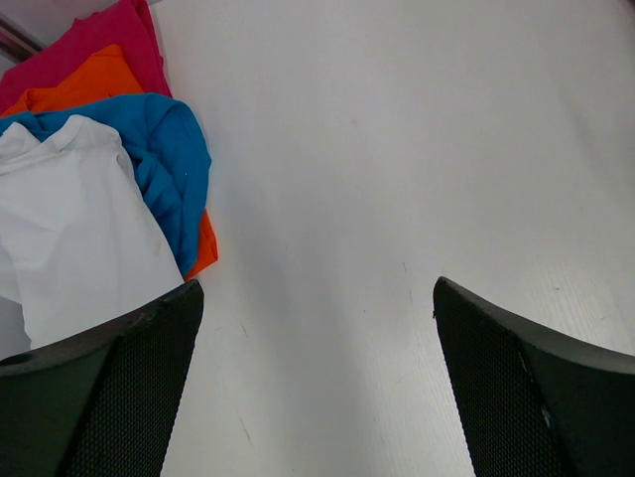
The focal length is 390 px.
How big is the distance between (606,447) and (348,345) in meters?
0.309

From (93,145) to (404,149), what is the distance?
29.1cm

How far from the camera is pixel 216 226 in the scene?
15.90 inches

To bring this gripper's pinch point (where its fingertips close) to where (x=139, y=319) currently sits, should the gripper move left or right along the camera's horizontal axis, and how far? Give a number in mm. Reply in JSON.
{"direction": "left", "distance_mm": 47}

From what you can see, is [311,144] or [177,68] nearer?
[311,144]

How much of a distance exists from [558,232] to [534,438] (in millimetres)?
318

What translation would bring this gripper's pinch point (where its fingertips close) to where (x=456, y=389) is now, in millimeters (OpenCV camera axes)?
(46, 30, -23)

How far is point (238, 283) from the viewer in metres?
0.391

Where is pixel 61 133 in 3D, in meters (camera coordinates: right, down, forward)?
(-0.240, -0.100, 0.355)

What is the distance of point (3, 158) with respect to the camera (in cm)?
34.0

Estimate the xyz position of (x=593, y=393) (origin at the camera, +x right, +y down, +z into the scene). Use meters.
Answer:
(0.045, 0.025, 0.063)

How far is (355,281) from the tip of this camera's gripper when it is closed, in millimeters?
226

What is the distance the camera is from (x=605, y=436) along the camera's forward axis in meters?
0.062

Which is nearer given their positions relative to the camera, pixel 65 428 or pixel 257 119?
pixel 65 428

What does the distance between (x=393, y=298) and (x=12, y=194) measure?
1.148 ft

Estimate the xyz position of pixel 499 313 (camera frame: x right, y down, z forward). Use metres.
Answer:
(0.049, 0.020, 0.107)

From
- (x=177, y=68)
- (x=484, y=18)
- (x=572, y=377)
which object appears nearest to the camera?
(x=572, y=377)

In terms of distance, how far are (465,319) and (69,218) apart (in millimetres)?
355

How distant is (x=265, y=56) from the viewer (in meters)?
0.421

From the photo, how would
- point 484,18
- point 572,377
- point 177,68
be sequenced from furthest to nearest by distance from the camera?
1. point 177,68
2. point 484,18
3. point 572,377

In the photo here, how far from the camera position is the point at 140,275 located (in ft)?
1.079

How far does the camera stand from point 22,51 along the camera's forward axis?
45.2 centimetres

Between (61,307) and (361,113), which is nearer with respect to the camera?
(61,307)

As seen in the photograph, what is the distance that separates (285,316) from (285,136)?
184 millimetres

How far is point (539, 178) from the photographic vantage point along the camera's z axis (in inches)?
13.97

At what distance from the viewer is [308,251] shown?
0.384m

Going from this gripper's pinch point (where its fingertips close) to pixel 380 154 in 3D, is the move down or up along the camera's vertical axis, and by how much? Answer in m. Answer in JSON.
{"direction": "up", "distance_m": 0.104}
